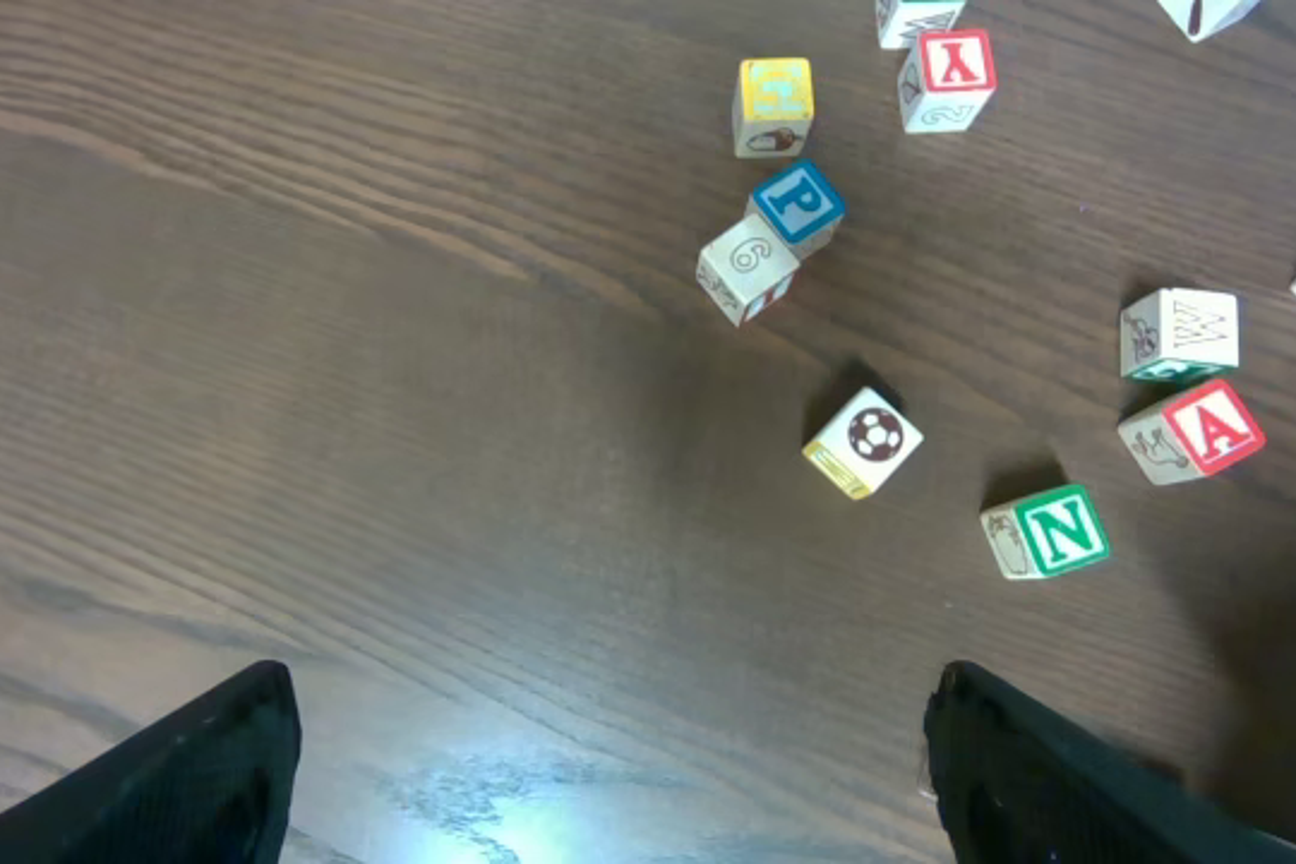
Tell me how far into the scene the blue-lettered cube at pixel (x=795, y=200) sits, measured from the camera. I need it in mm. 325 mm.
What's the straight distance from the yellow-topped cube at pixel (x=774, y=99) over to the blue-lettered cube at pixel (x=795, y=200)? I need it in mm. 48 mm.
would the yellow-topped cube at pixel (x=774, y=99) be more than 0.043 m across No.
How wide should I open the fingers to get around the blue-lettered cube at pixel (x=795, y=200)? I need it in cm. 3.5 cm.
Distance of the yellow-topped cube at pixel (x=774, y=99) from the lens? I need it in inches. 13.2 in.
